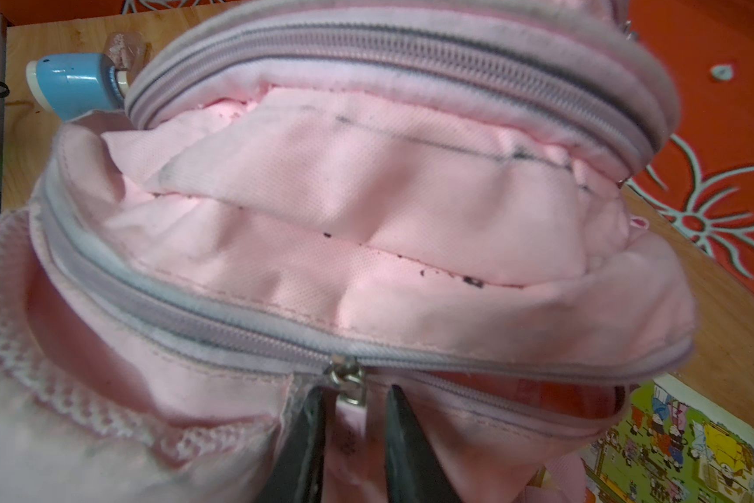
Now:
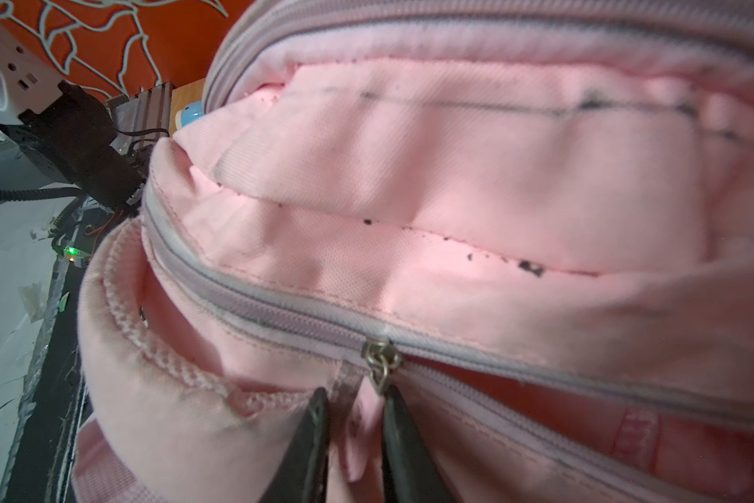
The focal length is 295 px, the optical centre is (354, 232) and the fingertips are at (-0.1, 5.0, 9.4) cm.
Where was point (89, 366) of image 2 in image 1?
out of view
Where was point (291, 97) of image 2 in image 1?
[264, 110]
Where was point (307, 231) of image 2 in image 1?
[266, 239]
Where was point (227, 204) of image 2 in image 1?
[171, 209]
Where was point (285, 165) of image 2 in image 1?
[252, 171]
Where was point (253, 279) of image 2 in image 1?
[198, 289]
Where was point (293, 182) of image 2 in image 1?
[258, 189]
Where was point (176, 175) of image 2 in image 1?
[98, 175]
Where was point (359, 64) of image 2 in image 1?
[336, 93]
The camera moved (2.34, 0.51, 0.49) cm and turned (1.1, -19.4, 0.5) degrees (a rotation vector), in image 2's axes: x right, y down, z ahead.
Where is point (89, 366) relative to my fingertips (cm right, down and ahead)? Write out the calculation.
In image 1: out of view, so can't triangulate
Estimated depth ≈ 10.6 cm
Right of the camera ≈ -9.5 cm
Down from the camera ≈ 4.5 cm
From the fingertips = (right, down, depth) - fingertips = (-9.5, 4.5, 10.6) - (-0.1, 5.0, 9.4) = (-9.4, -0.5, 1.2) cm
Between the fingers? no
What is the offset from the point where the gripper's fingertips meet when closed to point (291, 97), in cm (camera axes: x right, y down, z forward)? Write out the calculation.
In image 1: (264, 110)
Lens distortion: small
Corrected for the turn = (264, 110) rotated by (-1.1, 19.4, -0.5) degrees = (366, 122)
Shift in x = 366 - 291 = 75 px
Pixels from centre = 366 - 354 = 12 px
Depth = (focal length × move right - pixels from centre × move ahead) / shift = (295 × 2.34 - 12 × 0.49) / 75 = (690.3 - 5.88) / 75 = 684.42 / 75 = 9.1 cm
Right of the camera ≈ -1.9 cm
Down from the camera ≈ -3.9 cm
From the fingertips = (right, down, depth) - fingertips = (-1.9, -3.9, 9.1) - (-0.1, 5.0, 9.4) = (-1.8, -8.9, -0.3) cm
Between the fingers? no
